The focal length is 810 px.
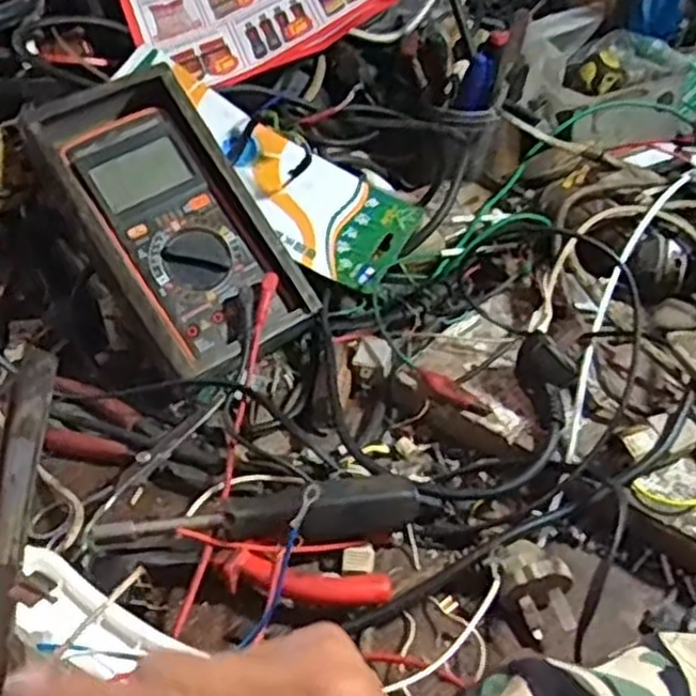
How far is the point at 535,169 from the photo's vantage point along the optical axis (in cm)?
67.1

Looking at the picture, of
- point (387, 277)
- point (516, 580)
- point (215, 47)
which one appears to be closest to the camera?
point (516, 580)

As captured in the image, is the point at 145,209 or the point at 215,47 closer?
the point at 145,209

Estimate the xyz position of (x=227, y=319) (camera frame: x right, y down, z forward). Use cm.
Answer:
(-7.7, -1.8, 51.2)

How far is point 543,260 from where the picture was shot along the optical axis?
57.1 centimetres

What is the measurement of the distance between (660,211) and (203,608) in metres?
0.389

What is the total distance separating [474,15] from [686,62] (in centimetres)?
20.5

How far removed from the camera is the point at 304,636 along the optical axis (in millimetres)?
245

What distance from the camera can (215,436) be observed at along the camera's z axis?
48.0cm

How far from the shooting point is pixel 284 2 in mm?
661

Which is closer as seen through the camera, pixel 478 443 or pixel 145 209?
pixel 478 443

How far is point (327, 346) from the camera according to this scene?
1.767ft

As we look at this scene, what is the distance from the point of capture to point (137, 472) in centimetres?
44.8

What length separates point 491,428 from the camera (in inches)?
18.36

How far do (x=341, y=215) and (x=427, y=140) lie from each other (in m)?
0.152

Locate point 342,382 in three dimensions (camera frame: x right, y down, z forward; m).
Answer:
(-0.004, 0.022, 0.519)

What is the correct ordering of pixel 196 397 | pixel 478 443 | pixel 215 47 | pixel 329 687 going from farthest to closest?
pixel 215 47 > pixel 196 397 > pixel 478 443 > pixel 329 687

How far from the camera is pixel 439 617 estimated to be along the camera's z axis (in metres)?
0.396

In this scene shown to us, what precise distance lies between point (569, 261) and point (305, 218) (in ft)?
0.617

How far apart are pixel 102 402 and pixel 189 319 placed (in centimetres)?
7.6

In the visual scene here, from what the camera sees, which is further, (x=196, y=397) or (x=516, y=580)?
(x=196, y=397)

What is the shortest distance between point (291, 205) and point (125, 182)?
12.3 centimetres

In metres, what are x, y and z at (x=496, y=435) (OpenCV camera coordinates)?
(0.085, 0.050, 0.464)
